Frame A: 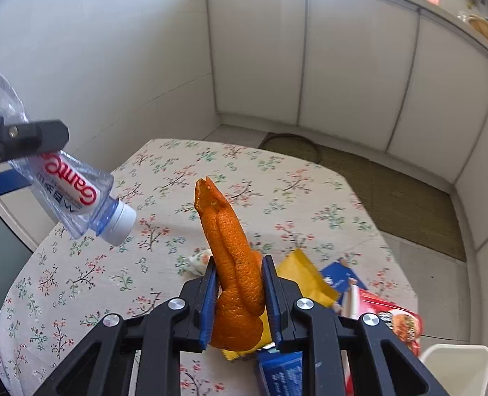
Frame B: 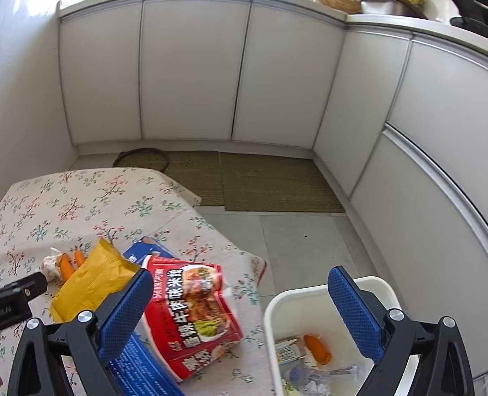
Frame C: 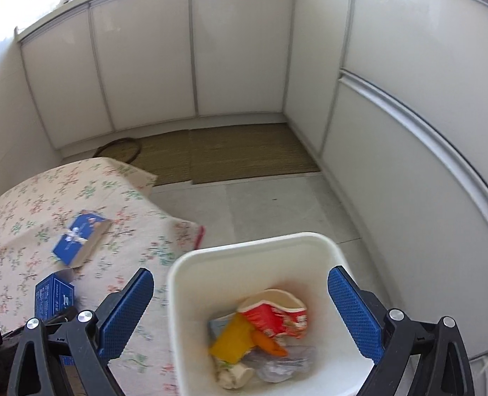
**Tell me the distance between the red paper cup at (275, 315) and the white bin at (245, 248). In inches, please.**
7.1 inches

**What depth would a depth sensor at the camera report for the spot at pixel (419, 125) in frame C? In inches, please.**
11.4 inches

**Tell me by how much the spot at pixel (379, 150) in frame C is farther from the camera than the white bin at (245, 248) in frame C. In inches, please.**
5.9 inches

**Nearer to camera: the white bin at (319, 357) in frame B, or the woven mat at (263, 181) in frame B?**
The white bin

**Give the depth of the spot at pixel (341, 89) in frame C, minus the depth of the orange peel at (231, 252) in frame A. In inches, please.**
16.0 inches

